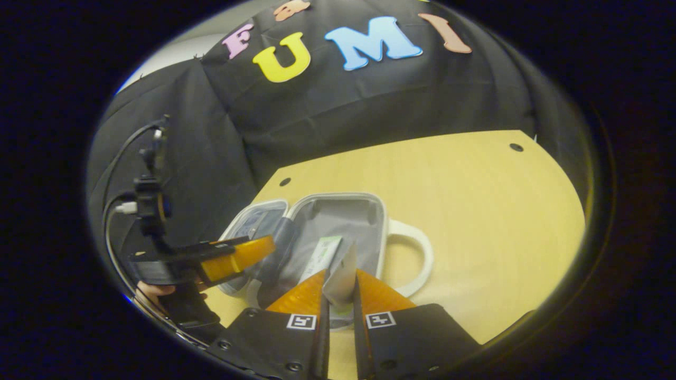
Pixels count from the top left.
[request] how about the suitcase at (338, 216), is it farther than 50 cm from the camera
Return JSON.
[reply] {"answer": false}
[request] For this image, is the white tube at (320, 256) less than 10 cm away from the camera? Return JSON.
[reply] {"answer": false}
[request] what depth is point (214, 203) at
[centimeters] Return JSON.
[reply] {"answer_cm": 78.2}
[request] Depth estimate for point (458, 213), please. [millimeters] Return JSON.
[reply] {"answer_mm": 266}
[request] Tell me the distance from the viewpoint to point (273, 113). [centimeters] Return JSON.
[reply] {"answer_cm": 73.3}
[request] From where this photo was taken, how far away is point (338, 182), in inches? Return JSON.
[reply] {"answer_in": 20.2}
